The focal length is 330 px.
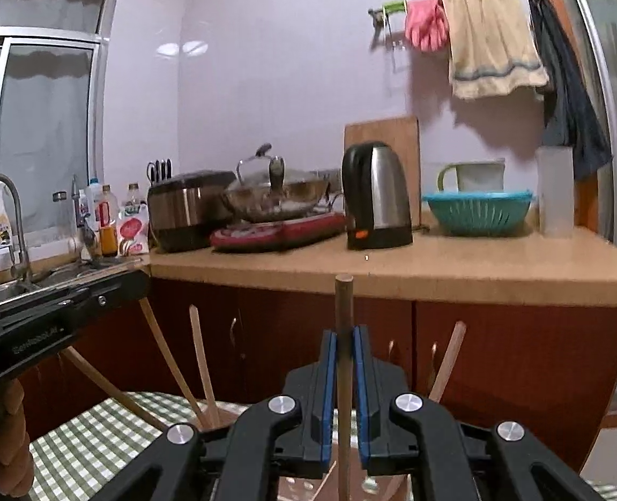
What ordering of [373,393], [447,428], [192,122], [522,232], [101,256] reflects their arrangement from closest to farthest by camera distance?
[447,428] < [373,393] < [522,232] < [101,256] < [192,122]

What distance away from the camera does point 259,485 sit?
0.170 feet

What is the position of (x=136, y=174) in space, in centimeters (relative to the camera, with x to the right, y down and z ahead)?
(-83.0, -36.0, 139.2)

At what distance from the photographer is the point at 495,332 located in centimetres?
42.9

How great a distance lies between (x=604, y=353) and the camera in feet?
1.090

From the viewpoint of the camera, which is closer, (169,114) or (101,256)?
(101,256)

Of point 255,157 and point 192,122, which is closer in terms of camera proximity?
point 255,157

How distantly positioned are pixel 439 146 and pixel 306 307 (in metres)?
0.685

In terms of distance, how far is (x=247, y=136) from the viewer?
4.341 ft

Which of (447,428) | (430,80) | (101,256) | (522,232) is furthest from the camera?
(101,256)

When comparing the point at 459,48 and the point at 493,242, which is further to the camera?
the point at 459,48

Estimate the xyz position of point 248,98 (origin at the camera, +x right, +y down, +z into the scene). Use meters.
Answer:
(-0.267, -0.649, 1.290)

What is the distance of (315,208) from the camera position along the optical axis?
3.316ft

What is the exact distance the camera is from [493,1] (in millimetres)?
649

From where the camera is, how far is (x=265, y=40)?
1.198 m

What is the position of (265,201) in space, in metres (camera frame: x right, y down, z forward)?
(-0.114, -0.127, 0.848)

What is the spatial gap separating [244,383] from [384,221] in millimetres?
510

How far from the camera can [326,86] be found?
109.8cm

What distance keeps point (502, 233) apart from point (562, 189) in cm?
18.8

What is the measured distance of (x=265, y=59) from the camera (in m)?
1.215

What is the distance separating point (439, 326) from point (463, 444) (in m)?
0.457

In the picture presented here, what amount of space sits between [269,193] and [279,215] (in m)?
0.070

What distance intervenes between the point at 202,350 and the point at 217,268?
1.432 ft
